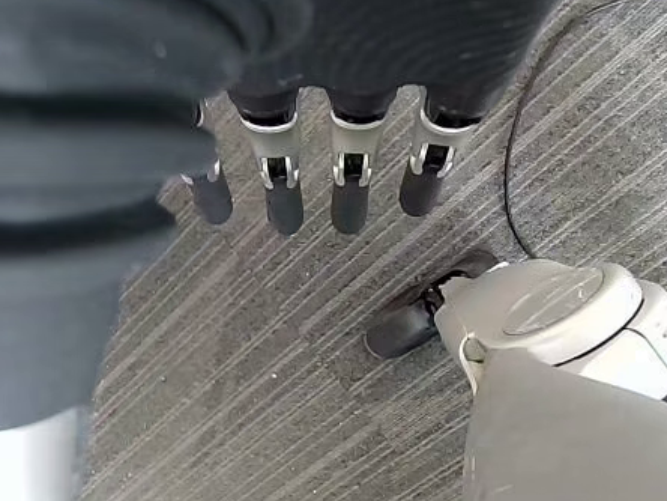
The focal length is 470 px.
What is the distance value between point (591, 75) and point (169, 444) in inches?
28.98

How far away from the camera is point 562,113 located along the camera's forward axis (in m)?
0.561

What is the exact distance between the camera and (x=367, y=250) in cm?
61.3

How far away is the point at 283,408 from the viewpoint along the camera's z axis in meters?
0.656

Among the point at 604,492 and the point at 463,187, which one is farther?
the point at 463,187

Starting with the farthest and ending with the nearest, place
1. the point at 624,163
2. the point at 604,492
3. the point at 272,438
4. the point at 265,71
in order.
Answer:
the point at 272,438
the point at 624,163
the point at 604,492
the point at 265,71

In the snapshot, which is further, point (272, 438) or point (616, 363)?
point (272, 438)

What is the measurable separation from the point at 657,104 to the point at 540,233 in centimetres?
17.4

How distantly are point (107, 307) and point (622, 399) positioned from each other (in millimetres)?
194

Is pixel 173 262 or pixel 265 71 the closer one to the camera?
pixel 265 71

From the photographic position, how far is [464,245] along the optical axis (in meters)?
0.590

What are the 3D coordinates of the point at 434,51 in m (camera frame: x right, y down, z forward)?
(0.017, -0.033, 0.085)

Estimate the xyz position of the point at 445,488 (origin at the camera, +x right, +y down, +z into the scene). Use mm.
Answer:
(148, 317, 618)

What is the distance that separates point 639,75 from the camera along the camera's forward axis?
1.788 feet

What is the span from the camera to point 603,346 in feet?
0.830

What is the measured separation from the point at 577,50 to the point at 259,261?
441 millimetres

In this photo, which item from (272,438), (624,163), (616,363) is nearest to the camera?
(616,363)

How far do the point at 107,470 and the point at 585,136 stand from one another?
82.2 cm

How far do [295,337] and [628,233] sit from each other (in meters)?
0.416

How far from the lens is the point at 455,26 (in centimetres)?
8.0

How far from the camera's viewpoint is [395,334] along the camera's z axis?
59.9 cm

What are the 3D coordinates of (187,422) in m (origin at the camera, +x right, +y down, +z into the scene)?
(-0.222, 0.259, 0.690)

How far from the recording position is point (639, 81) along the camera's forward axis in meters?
0.545
